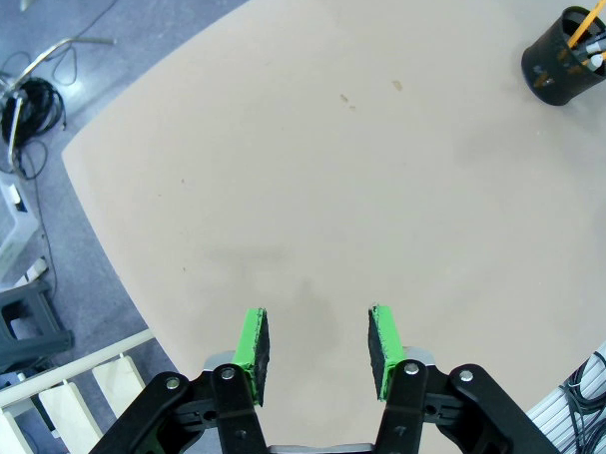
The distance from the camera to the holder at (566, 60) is 25.5 centimetres.
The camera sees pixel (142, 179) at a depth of 37.5 centimetres.
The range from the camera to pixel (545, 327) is 33.6 centimetres.
